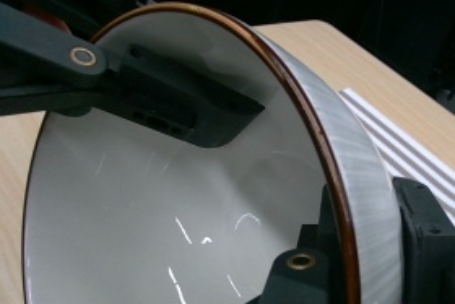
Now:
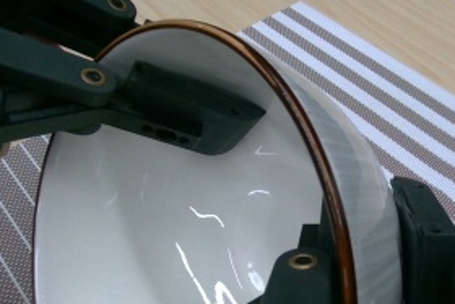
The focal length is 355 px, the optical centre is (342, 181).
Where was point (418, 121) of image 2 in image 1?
[428, 177]
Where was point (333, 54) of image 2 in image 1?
[374, 127]
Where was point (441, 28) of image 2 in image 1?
[437, 124]
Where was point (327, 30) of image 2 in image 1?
[368, 111]
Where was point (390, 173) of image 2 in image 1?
hidden
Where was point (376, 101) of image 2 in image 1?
[403, 161]
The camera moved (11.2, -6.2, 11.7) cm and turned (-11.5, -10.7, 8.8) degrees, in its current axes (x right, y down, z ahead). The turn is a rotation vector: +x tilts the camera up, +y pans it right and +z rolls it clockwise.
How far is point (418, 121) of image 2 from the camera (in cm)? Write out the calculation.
Same point in image 1: (428, 177)
Lens distortion: small
Corrected for the turn = (428, 177) rotated by (11.5, 10.7, -8.8) degrees = (498, 82)
Parallax in x = 498 - 418 = 80 px
Pixels from centre = 498 - 342 = 156 px
Depth = (focal length × move right - pixels from centre × move ahead) / parallax = (355 × 11.2 - 156 × 11.7) / 80 = (3976 - 1825.2) / 80 = 2150.8 / 80 = 26.9 cm
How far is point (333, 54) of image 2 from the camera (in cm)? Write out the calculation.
Same point in image 1: (374, 127)
Lens distortion: small
Corrected for the turn = (374, 127) rotated by (11.5, 10.7, -8.8) degrees = (431, 37)
Parallax in x = 431 - 333 = 98 px
Pixels from centre = 431 - 342 = 89 px
Depth = (focal length × move right - pixels from centre × move ahead) / parallax = (355 × 11.2 - 89 × 11.7) / 98 = (3976 - 1041.3) / 98 = 2934.7 / 98 = 29.9 cm
